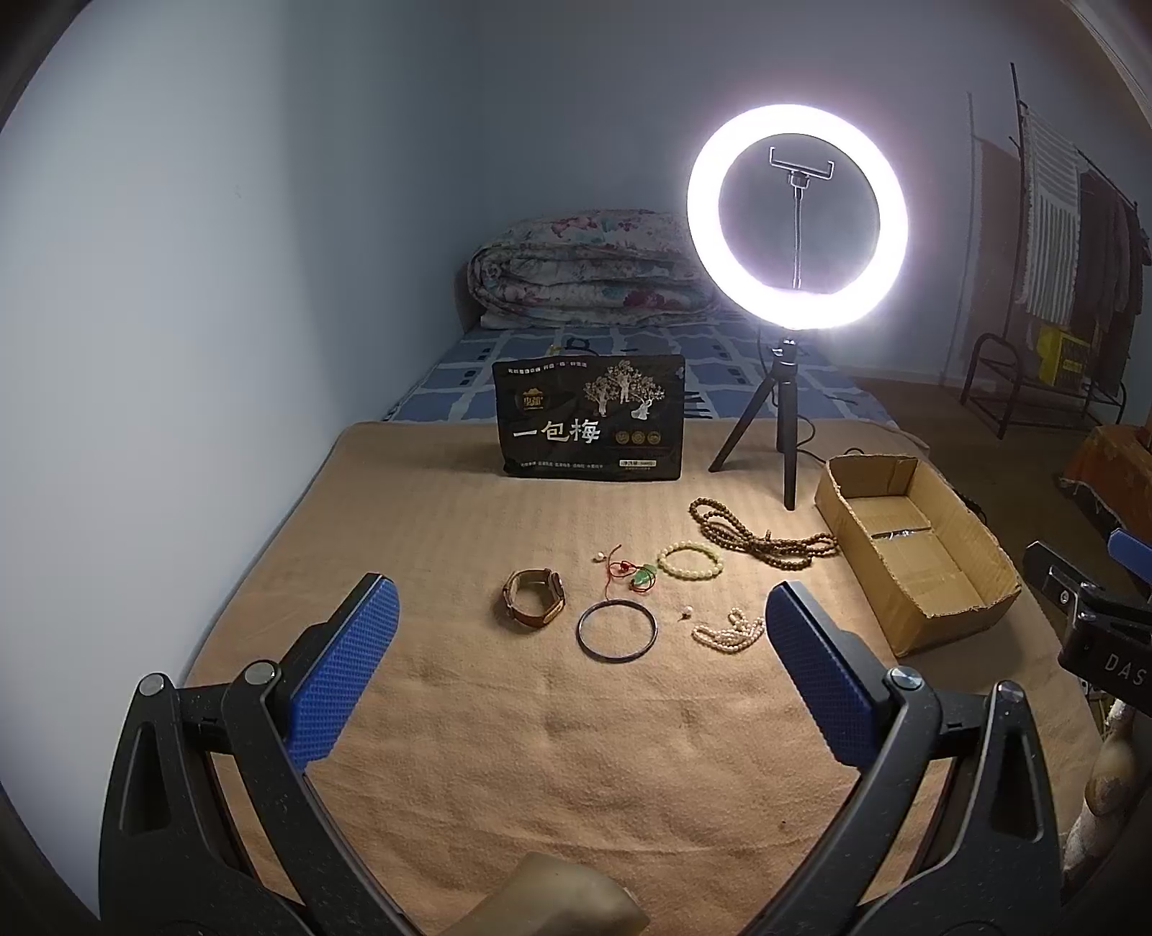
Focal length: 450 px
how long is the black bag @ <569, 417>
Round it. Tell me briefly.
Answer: Approximately 23 cm.
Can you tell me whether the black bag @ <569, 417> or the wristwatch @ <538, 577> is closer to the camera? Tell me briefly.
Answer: It's the wristwatch.
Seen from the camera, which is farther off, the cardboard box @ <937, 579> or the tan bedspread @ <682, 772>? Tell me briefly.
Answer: I'd go with the cardboard box.
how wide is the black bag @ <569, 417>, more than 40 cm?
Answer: nope
